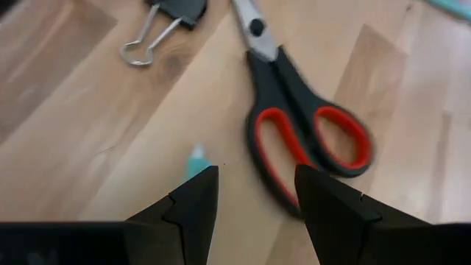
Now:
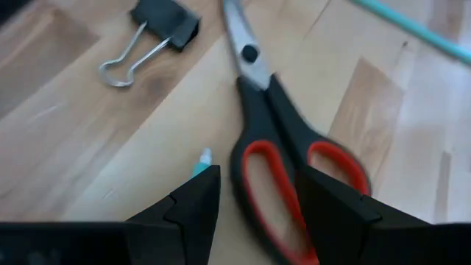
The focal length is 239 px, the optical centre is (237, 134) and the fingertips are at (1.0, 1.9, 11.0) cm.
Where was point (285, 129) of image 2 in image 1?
[291, 97]
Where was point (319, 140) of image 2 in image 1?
[324, 105]
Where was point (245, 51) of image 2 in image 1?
[252, 25]
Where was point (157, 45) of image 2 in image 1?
[169, 24]
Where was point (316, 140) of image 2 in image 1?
[322, 105]
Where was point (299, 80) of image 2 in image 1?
[304, 51]
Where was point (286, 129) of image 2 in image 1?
[293, 97]
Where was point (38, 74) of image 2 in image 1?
[68, 59]
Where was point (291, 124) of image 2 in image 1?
[297, 92]
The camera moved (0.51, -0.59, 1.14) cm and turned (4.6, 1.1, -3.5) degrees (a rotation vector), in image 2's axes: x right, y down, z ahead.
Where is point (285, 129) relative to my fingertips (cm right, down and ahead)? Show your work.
Same point in image 1: (291, 97)
Lens distortion: small
With the camera's turn undone = (291, 97) rotated by (-4.6, -1.1, 3.5) degrees = (287, 120)
Shift in y = 120 - 129 = -9 px, too small to triangulate
Depth by eye ~ 12.0 cm
Right of the camera = (x - centre x) * depth / focal length = (285 - 237) * 12.0 / 239 = 2.4 cm
Down from the camera = (y - centre y) * depth / focal length = (129 - 134) * 12.0 / 239 = -0.3 cm
From the fingertips = (right, down, depth) - fingertips = (2.4, -0.3, 12.0) - (1.0, 1.9, 11.0) = (1.4, -2.2, 1.0) cm
Between the fingers? no
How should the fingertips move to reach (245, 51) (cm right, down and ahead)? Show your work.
Same point in image 1: (252, 25)
Lens distortion: small
With the camera's turn undone = (252, 25) rotated by (-4.6, -1.1, 3.5) degrees = (253, 48)
Shift in x = 253 - 245 = 8 px, too small to triangulate
Depth by eye ~ 13.1 cm
Right of the camera = (x - centre x) * depth / focal length = (245 - 237) * 13.1 / 239 = 0.4 cm
Down from the camera = (y - centre y) * depth / focal length = (51 - 134) * 13.1 / 239 = -4.5 cm
From the fingertips = (right, down, depth) - fingertips = (0.4, -4.5, 13.1) - (1.0, 1.9, 11.0) = (-0.6, -6.4, 2.1) cm
Between the fingers? no
